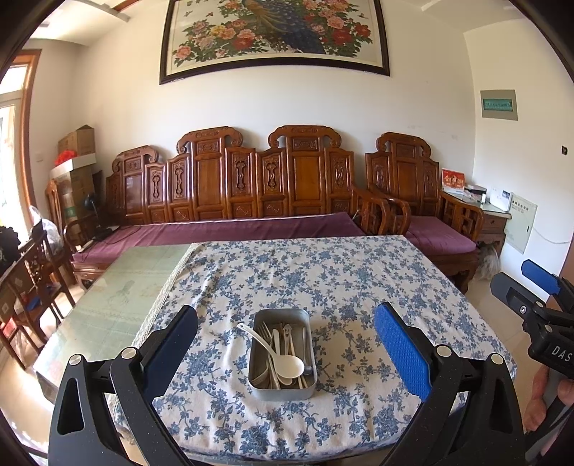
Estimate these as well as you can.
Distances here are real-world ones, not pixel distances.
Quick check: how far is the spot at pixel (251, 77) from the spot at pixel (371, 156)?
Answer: 1.07 metres
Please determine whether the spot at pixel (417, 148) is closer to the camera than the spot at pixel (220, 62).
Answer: No
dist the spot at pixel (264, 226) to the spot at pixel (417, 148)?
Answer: 1.35 metres
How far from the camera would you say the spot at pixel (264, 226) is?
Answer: 1.39 metres
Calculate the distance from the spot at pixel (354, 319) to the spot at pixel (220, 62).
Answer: 1.79 metres
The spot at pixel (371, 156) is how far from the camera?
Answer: 1.46 metres
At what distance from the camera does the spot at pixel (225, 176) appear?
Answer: 1.48 metres
